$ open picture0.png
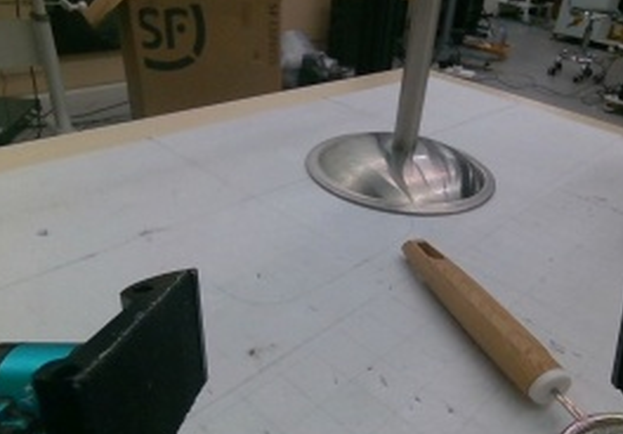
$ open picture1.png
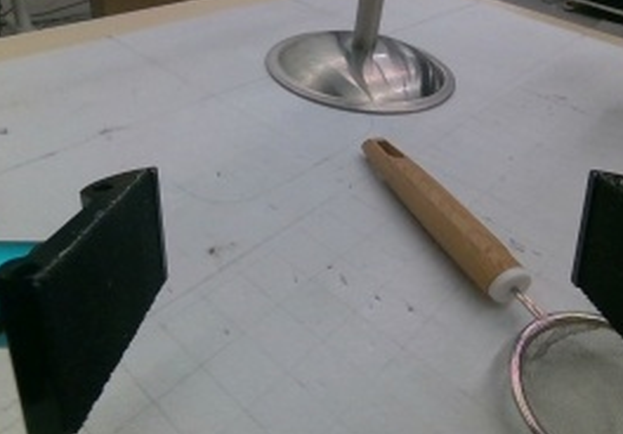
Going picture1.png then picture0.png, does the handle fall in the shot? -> yes
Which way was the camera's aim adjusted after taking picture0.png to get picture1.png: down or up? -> down
